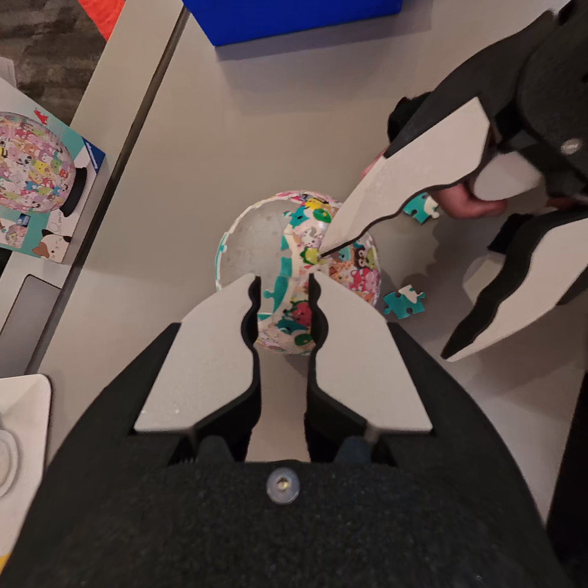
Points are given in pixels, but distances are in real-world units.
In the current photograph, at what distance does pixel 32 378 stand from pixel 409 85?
61.5cm

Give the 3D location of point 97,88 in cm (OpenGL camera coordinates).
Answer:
(-35.1, 36.5, -48.1)

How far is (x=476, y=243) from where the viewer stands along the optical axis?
0.835 ft

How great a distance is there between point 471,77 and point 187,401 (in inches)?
6.30

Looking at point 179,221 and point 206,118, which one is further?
point 206,118

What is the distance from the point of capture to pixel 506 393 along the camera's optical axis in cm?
22.5

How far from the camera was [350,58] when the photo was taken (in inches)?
13.22

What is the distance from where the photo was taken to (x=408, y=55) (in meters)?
0.313

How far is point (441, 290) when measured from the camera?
255 millimetres

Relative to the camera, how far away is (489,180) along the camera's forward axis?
0.150 metres

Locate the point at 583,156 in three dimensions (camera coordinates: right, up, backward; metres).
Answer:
(0.118, 0.056, -0.115)

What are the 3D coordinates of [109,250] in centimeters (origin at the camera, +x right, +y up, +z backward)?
(-26.9, 6.1, -39.1)

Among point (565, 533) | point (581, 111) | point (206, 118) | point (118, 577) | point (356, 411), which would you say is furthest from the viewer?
point (206, 118)

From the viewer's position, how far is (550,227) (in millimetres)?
126

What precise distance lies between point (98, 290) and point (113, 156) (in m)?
0.221

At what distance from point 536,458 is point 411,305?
14.5cm

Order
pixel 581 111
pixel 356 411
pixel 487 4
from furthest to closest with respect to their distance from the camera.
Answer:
pixel 487 4 → pixel 581 111 → pixel 356 411

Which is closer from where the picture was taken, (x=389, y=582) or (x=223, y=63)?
(x=389, y=582)

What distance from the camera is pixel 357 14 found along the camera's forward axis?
33.5cm

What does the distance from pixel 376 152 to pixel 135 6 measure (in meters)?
0.563

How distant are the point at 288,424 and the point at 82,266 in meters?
0.377

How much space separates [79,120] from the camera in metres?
0.478
